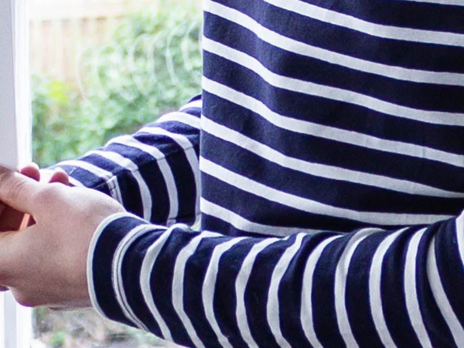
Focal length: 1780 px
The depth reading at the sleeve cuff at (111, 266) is 1.07 m.
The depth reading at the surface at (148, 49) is 1.67 m.
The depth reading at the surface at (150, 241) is 1.07 m.
